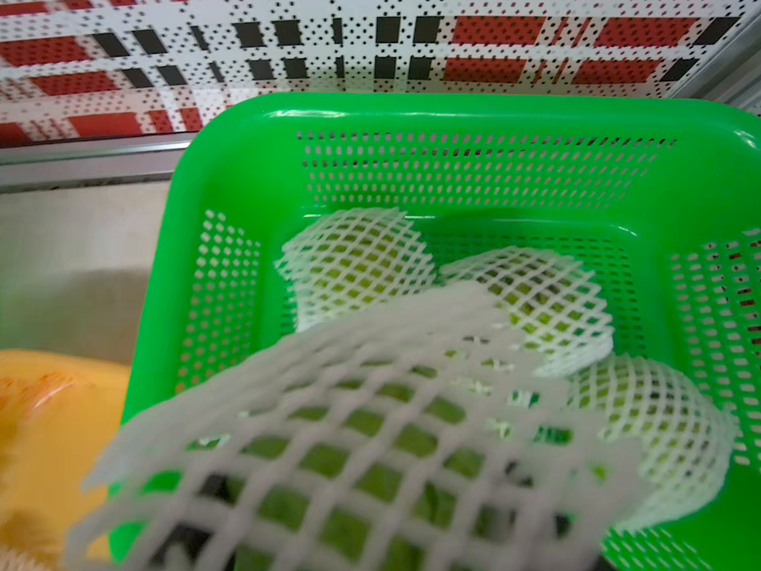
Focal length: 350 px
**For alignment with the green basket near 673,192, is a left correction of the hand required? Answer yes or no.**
No.

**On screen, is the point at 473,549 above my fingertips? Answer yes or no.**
No.

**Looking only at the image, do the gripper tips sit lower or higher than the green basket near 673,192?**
Lower.

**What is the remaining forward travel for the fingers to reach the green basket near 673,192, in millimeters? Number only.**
178

